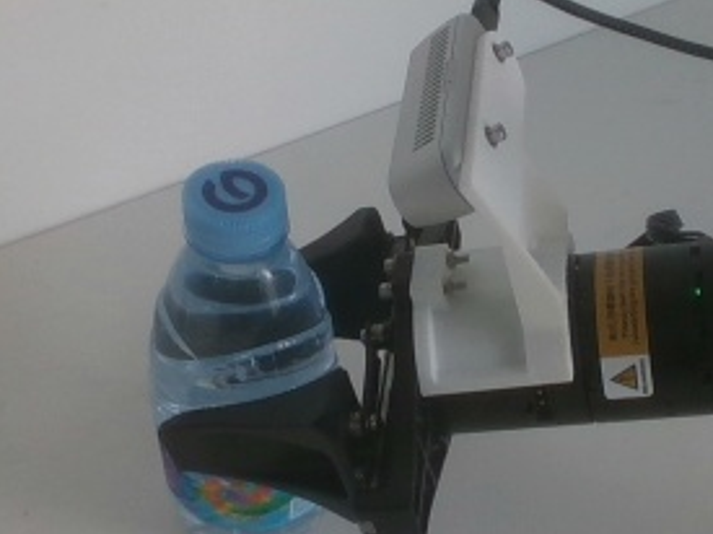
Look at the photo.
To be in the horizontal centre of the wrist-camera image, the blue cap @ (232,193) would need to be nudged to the right.
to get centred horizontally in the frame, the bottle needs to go right.
